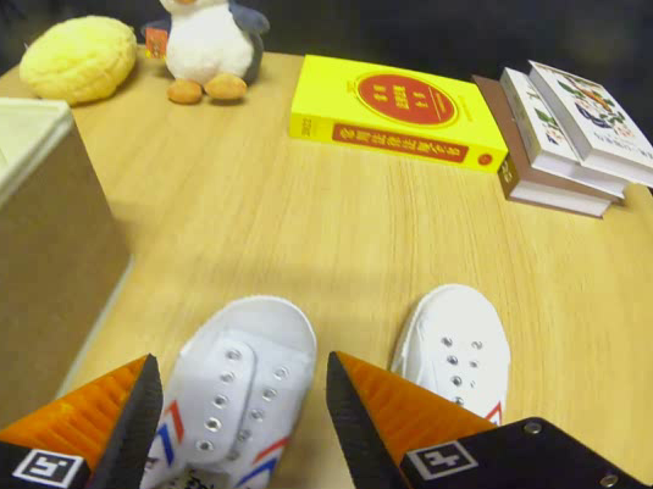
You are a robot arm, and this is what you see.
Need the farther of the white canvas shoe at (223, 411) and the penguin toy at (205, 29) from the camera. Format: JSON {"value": "penguin toy"}
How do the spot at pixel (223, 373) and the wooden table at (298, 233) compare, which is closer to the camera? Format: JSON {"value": "spot at pixel (223, 373)"}
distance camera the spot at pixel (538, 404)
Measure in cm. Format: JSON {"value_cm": 27.4}
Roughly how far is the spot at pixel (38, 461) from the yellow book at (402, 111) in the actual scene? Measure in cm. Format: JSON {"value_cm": 47.5}
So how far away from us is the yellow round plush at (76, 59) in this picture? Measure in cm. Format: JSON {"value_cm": 37.8}
